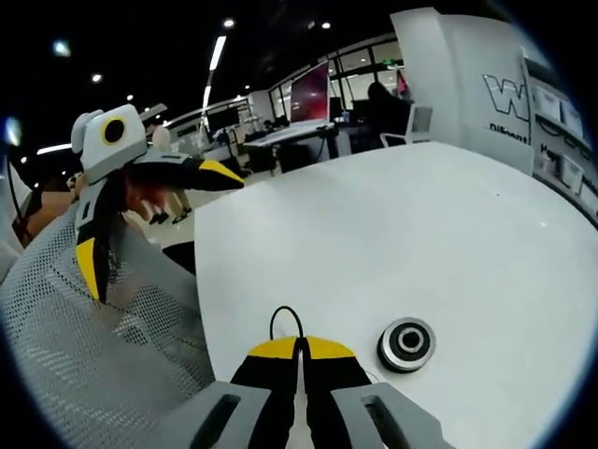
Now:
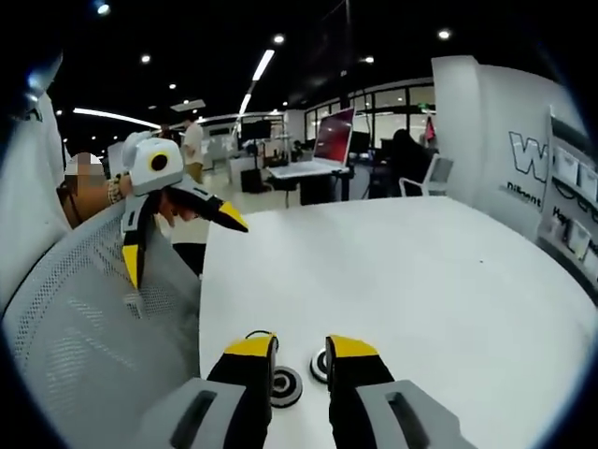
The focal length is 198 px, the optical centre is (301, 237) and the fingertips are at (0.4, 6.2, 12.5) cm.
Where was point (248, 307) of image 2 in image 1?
[256, 289]
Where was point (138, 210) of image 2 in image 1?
[94, 198]
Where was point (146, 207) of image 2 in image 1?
[104, 193]
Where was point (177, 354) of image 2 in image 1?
[184, 373]
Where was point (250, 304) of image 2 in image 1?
[258, 284]
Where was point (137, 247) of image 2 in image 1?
[94, 242]
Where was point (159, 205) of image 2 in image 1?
[125, 197]
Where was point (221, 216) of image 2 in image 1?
[204, 176]
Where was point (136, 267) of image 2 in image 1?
[94, 268]
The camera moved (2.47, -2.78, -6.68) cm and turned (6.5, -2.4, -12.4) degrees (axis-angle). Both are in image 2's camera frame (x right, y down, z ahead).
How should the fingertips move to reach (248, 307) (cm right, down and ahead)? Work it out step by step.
In image 1: (256, 289)
Lens distortion: small
Corrected for the turn = (256, 289) rotated by (-6.5, 2.4, 12.4) degrees = (250, 303)
Parallax in y = 303 - 307 = -4 px, too small to triangulate
Depth by eye: about 25.8 cm
Right of the camera: about -7.4 cm
Down from the camera: about 9.7 cm
Offset = (right, down, depth) - fingertips = (-7.4, 9.7, 25.8) - (0.4, 6.2, 12.5) = (-7.8, 3.5, 13.3) cm
Between the fingers? no
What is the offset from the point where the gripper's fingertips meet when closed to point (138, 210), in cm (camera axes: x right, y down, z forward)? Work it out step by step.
In image 1: (94, 198)
Lens distortion: too large to triangulate
Depth by eye: about 17.7 cm
Right of the camera: about -19.6 cm
Down from the camera: about -3.4 cm
Offset = (right, down, depth) - fingertips = (-19.6, -3.4, 17.7) - (0.4, 6.2, 12.5) = (-20.0, -9.6, 5.2) cm
Between the fingers? no
